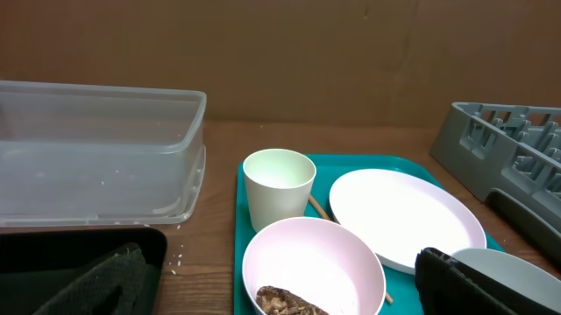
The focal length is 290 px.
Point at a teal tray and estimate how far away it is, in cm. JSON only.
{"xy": [334, 165], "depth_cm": 47.5}
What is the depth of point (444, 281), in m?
0.079
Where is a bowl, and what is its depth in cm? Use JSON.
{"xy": [307, 257], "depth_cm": 28.9}
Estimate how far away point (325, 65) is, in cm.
57.2
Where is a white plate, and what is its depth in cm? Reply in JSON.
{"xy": [406, 217], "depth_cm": 37.3}
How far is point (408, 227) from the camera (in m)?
0.358
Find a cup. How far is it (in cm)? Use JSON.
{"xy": [279, 170], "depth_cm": 33.4}
